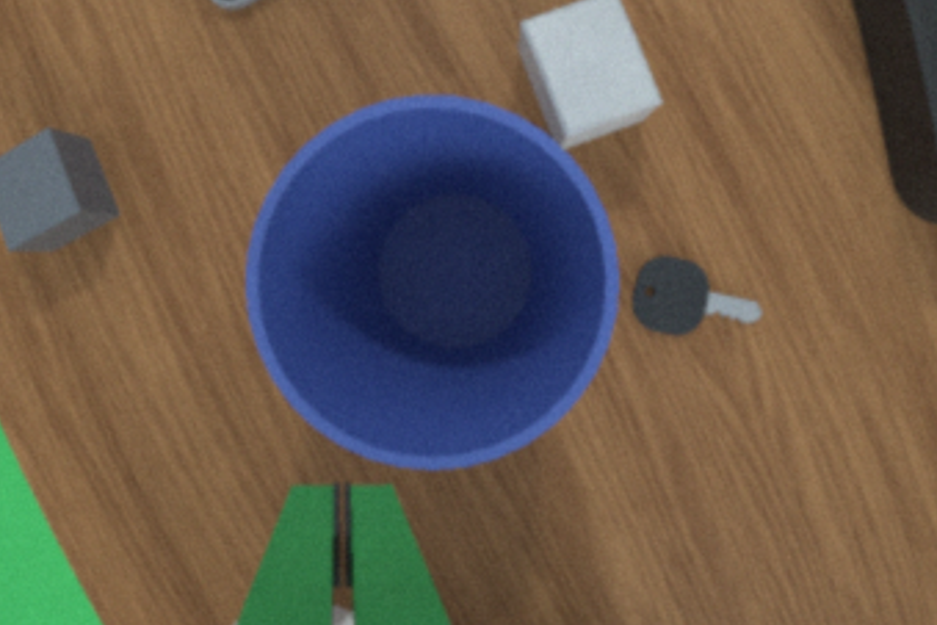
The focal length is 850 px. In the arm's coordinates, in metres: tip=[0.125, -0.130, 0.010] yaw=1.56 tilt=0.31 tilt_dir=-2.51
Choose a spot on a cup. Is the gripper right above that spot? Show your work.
Cup: at (432, 283)
Where the gripper would land: (378, 449)
Offset right in the picture ≈ 0.004 m
Offset up in the picture ≈ 0.034 m
Picture right, in the arm's axes = (cos(yaw), sin(yaw)) = (cos(1.56), sin(1.56)) = (0.011, 1.000)
Picture up, in the arm's axes = (-sin(yaw), cos(yaw)) = (-1.000, 0.011)
Move = offset right × picture right + offset up × picture up = 0.004 × (0.011, 1.000) + 0.034 × (-1.000, 0.011) = (-0.034, 0.004) m
New position = tip + move = (0.125, -0.130) + (-0.034, 0.004) = (0.091, -0.126) m
Length of the move = √((-0.034)² + 0.004²) = 0.034 m
Lined up (within 0.02 m)? 0.034 ≥ 0.02, so no
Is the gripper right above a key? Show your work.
Key: at (681, 297)
Where the gripper would land: (378, 449)
Offset right in the picture ≈ 0.092 m
Offset up in the picture ≈ 0.028 m
Picture right, in the arm's axes = (cos(yaw), sin(yaw)) = (cos(1.56), sin(1.56)) = (0.011, 1.000)
Picture up, in the arm's axes = (-sin(yaw), cos(yaw)) = (-1.000, 0.011)
Move = offset right × picture right + offset up × picture up = 0.092 × (0.011, 1.000) + 0.028 × (-1.000, 0.011) = (-0.027, 0.092) m
New position = tip + move = (0.125, -0.130) + (-0.027, 0.092) = (0.098, -0.038) m
Length of the move = √((-0.027)² + 0.092²) = 0.096 m
Lined up (within 0.02 m)? 0.096 ≥ 0.02, so no
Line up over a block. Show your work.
Block: at (587, 70)
Where the gripper would land: (378, 449)
Offset right in the picture ≈ 0.056 m
Offset up in the picture ≈ 0.101 m
Picture right, in the arm's axes = (cos(yaw), sin(yaw)) = (cos(1.56), sin(1.56)) = (0.011, 1.000)
Picture up, in the arm's axes = (-sin(yaw), cos(yaw)) = (-1.000, 0.011)
Move = offset right × picture right + offset up × picture up = 0.056 × (0.011, 1.000) + 0.101 × (-1.000, 0.011) = (-0.100, 0.057) m
New position = tip + move = (0.125, -0.130) + (-0.100, 0.057) = (0.025, -0.073) m
Length of the move = √((-0.100)² + 0.057²) = 0.115 m
Lined up to begin with (within 0.02 m)? 0.115 ≥ 0.02, so no
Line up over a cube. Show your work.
Cube: at (48, 192)
Where the gripper would land: (378, 449)
Offset right in the picture ≈ -0.130 m
Offset up in the picture ≈ 0.067 m
Picture right, in the arm's axes = (cos(yaw), sin(yaw)) = (cos(1.56), sin(1.56)) = (0.011, 1.000)
Picture up, in the arm's axes = (-sin(yaw), cos(yaw)) = (-1.000, 0.011)
Move = offset right × picture right + offset up × picture up = -0.130 × (0.011, 1.000) + 0.067 × (-1.000, 0.011) = (-0.068, -0.129) m
New position = tip + move = (0.125, -0.130) + (-0.068, -0.129) = (0.057, -0.259) m
Length of the move = √((-0.068)² + (-0.129)²) = 0.146 m
Lined up to begin with (within 0.02 m)? 0.146 ≥ 0.02, so no
